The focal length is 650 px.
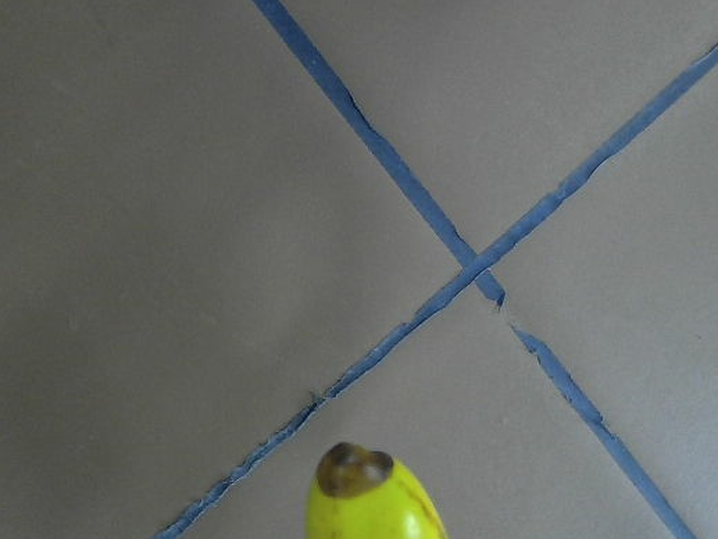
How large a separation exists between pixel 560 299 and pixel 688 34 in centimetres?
15.7

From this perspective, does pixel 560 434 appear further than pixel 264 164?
Yes

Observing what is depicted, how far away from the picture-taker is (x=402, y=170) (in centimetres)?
32.8

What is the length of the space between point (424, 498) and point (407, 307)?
0.201m

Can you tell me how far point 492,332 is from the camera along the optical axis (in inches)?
14.04

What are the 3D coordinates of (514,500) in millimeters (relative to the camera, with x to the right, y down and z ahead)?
(91, 136, 380)

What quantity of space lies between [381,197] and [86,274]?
148 mm

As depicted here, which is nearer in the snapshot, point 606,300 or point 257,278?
point 257,278

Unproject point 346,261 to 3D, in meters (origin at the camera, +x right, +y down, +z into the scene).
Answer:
(-0.006, -0.004, 0.332)

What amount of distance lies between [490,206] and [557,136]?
5.1cm

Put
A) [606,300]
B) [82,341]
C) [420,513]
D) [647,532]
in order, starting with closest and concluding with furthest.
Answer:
[420,513] → [82,341] → [606,300] → [647,532]

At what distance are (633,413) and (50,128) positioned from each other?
1.153 ft

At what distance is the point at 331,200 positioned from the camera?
0.324 metres

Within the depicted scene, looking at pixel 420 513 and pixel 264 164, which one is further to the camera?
pixel 264 164

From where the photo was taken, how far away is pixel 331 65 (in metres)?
0.312

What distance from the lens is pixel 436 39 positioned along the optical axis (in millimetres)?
320

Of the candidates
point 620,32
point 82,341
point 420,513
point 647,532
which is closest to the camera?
point 420,513

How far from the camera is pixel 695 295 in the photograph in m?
0.379

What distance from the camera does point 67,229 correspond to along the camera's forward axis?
0.302 metres

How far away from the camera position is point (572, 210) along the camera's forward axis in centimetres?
35.2

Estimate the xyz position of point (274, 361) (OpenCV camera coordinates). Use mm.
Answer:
(-44, 48, 335)

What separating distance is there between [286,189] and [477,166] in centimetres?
10.0

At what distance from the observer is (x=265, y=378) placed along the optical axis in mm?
335
